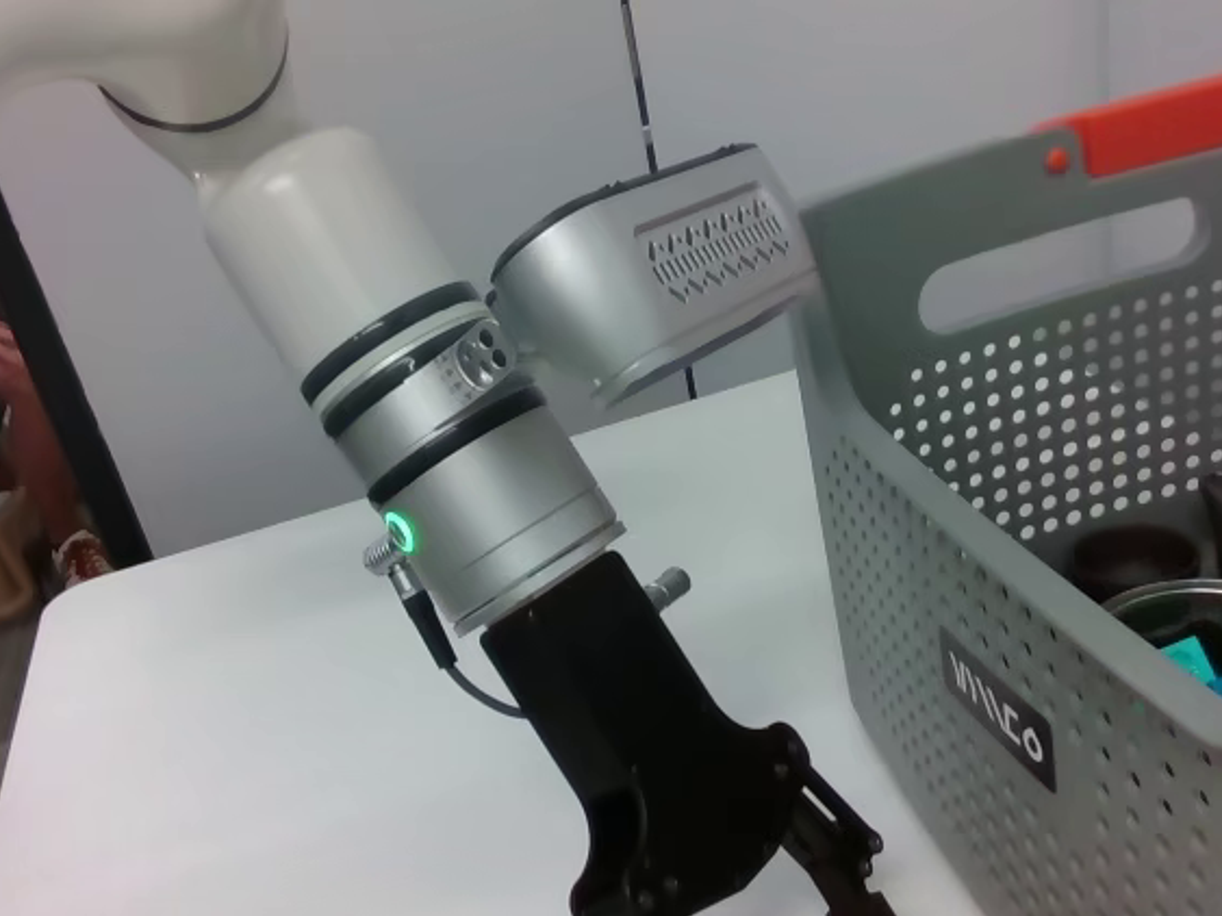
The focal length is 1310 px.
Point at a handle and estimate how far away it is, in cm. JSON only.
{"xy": [1140, 131], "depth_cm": 47.5}
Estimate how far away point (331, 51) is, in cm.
80.5
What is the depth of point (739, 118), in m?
0.867
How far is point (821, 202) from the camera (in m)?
0.451
